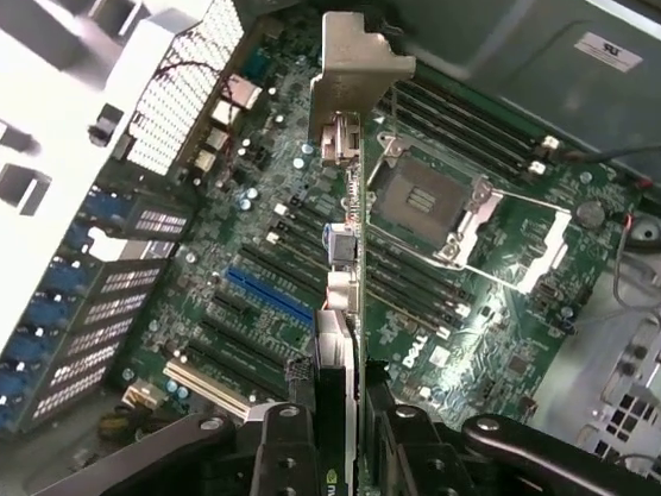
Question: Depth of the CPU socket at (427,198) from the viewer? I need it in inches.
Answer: It's roughly 13.7 in from the lens.

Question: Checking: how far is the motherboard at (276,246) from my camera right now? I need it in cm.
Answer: I'd say 34.7 cm.

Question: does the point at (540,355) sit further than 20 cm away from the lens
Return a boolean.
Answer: true

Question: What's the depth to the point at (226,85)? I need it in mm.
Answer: It's 318 mm away.

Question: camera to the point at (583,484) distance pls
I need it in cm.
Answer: The point at (583,484) sits about 8.4 cm away.

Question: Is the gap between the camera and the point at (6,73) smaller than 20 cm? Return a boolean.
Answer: false

